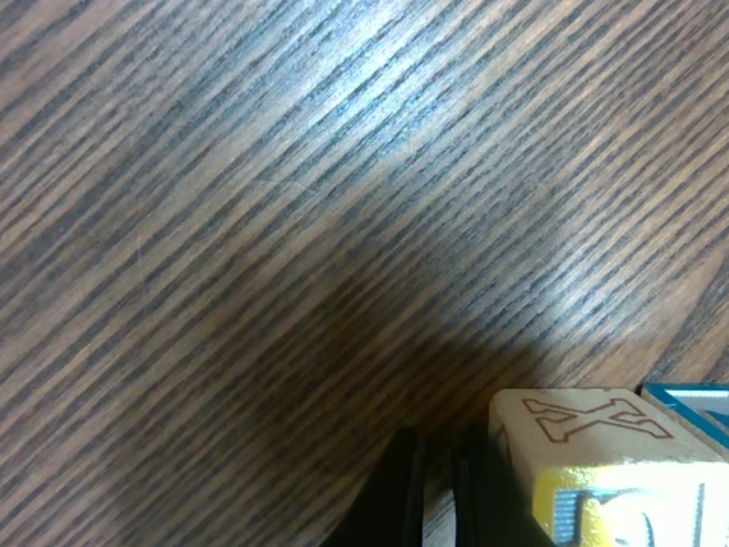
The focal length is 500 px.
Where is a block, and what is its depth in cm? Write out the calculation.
Pixel: (620, 476)
Endpoints: (512, 467), (728, 467)
Span in pixels = 728 - 512 = 216 px
Actual span: about 3.1 cm
Distance from the camera = focal length * actual span / span in pixels = 500 * 3.1 / 216 = 7.2 cm
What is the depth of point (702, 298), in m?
0.097
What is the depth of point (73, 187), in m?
0.085
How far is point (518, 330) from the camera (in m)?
0.095
